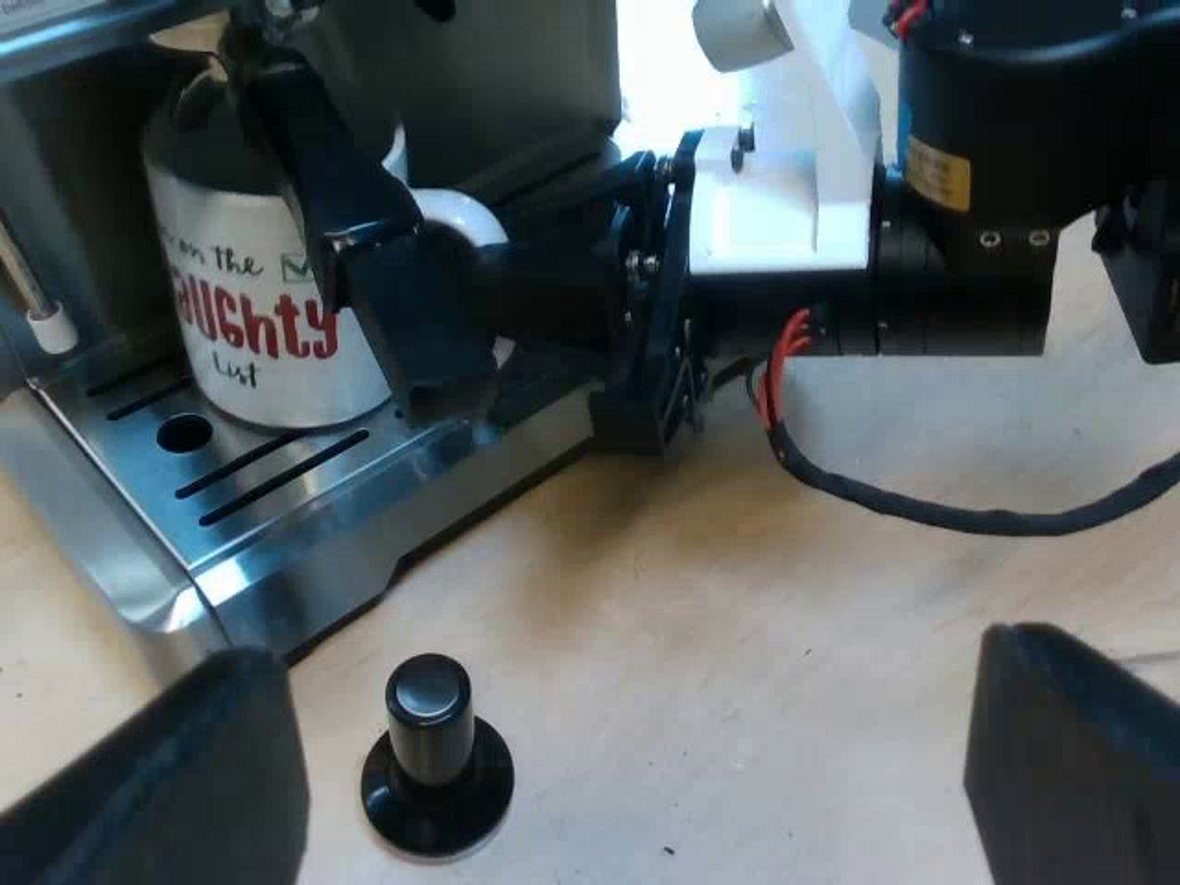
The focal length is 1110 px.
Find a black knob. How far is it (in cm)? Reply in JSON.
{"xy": [434, 755], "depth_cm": 33.0}
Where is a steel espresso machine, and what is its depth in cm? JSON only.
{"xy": [509, 72], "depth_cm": 47.9}
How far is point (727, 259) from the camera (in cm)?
31.5
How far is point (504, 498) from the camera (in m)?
0.455
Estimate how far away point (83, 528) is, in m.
0.372
